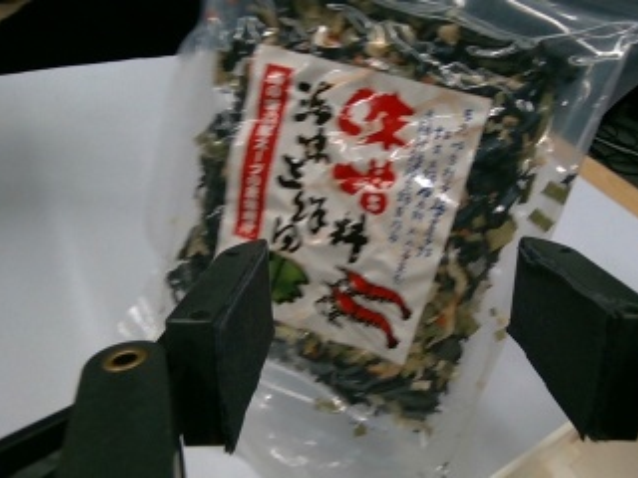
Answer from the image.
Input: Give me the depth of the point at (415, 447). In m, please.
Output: The point at (415, 447) lies at roughly 0.222 meters from the camera.
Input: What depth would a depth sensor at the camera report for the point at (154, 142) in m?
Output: The depth of the point at (154, 142) is 0.413 meters.
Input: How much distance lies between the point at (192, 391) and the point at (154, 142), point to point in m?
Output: In the real scene, the point at (192, 391) and the point at (154, 142) are separated by 0.384 meters, point to point.
